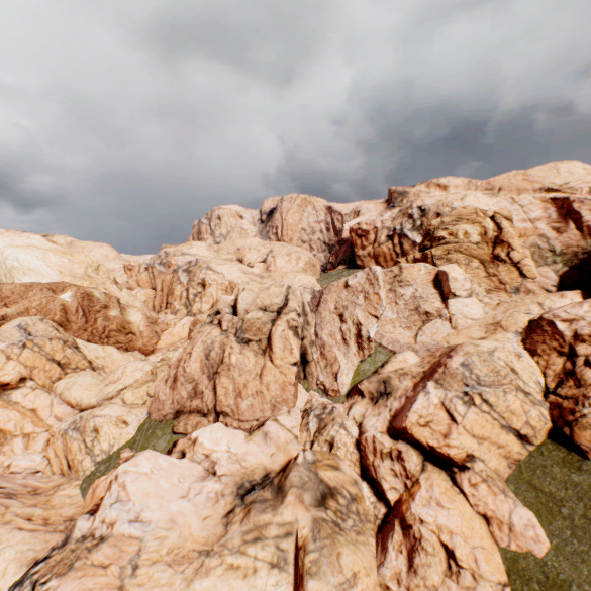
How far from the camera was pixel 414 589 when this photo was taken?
424 inches

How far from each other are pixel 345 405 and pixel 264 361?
19.6 ft

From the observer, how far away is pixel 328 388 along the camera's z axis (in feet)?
66.6

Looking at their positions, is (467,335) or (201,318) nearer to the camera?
(467,335)

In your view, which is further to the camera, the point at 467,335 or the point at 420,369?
the point at 467,335

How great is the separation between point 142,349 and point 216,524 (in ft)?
135

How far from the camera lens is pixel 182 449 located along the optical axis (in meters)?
18.1

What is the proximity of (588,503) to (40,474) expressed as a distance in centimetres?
3146

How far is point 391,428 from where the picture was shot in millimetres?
15170

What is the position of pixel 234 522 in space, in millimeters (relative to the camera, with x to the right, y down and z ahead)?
(-2457, 9274, 12871)

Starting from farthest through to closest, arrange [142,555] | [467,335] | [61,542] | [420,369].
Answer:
[467,335]
[420,369]
[61,542]
[142,555]

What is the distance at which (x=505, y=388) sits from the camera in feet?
45.4

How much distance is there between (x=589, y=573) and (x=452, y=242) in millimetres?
19047

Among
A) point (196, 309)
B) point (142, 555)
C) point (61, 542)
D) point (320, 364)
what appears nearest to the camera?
point (142, 555)

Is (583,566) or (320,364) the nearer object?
(583,566)

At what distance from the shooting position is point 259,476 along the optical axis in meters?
15.7

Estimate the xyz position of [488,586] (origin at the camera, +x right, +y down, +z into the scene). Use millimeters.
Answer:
(6345, 9586, 10157)

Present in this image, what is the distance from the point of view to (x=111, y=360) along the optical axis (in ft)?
138

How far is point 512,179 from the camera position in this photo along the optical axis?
76897 millimetres

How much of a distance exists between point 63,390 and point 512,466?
3796cm

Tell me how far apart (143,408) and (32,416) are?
1280 cm

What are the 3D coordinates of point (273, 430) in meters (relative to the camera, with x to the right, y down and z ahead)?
(-1.22, 7.53, 17.65)

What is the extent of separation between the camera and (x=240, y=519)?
12.8m
